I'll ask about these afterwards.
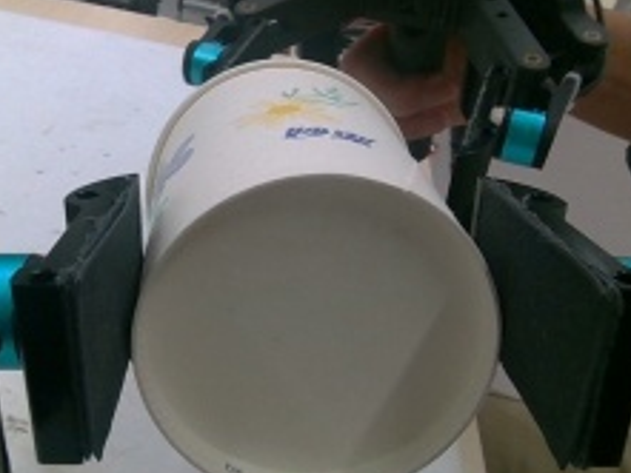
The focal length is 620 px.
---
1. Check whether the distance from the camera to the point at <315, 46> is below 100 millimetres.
No
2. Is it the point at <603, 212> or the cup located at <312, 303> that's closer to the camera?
The cup located at <312, 303>
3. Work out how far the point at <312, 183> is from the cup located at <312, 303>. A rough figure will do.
17 millimetres
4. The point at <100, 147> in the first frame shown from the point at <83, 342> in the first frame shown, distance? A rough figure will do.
321 millimetres
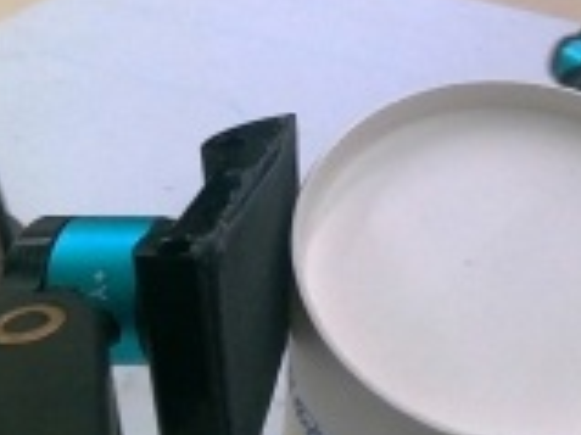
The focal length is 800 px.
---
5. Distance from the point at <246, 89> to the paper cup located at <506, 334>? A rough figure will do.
391 millimetres
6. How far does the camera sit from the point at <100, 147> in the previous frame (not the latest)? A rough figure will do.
369 millimetres
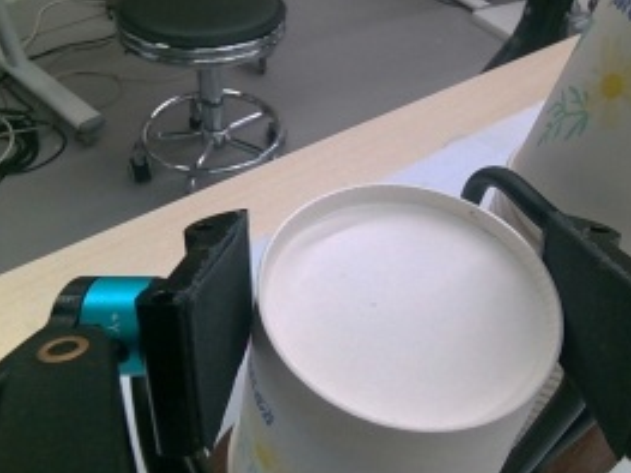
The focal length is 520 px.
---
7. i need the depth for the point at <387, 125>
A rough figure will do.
412 millimetres
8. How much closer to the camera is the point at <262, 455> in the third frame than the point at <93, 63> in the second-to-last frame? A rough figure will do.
386 millimetres
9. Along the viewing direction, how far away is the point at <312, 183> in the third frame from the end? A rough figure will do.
82 millimetres
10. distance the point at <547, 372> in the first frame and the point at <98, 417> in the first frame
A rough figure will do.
59 millimetres
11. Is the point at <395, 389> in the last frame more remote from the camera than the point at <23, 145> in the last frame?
No
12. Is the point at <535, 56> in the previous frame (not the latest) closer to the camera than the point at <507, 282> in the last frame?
No
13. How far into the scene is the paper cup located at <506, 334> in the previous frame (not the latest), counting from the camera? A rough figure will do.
76 millimetres
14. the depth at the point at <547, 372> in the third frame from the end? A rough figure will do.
85 millimetres
